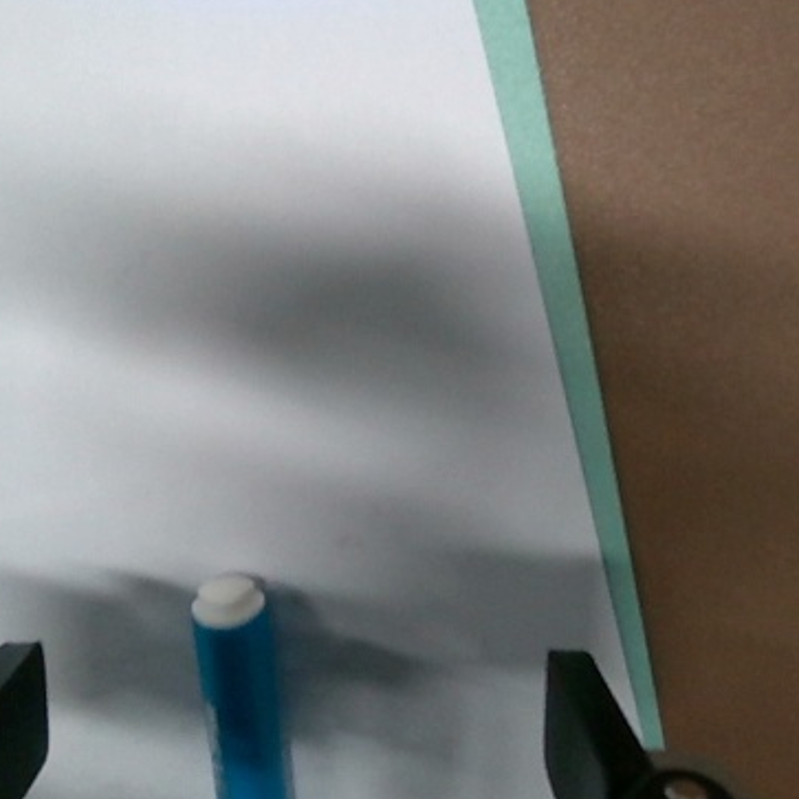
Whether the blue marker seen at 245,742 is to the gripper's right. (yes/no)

No

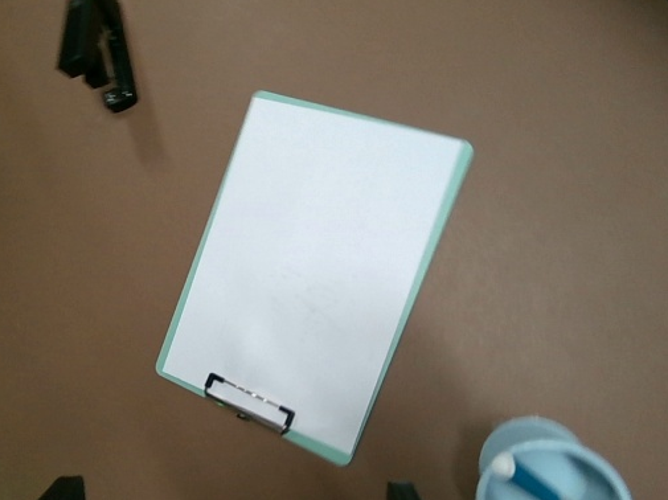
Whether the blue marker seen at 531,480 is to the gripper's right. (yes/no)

Yes

